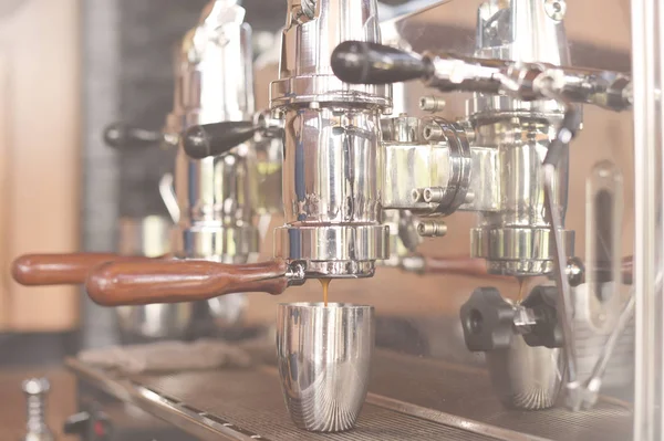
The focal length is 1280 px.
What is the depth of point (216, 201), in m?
1.248
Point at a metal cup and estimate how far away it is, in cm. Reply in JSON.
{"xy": [324, 363], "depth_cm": 92.0}
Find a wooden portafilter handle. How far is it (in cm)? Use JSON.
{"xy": [180, 280], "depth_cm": 89.1}
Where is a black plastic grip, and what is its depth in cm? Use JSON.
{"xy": [376, 64], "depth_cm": 81.0}
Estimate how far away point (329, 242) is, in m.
0.926
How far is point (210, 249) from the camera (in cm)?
123.1
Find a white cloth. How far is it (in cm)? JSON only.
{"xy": [167, 357], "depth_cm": 134.0}
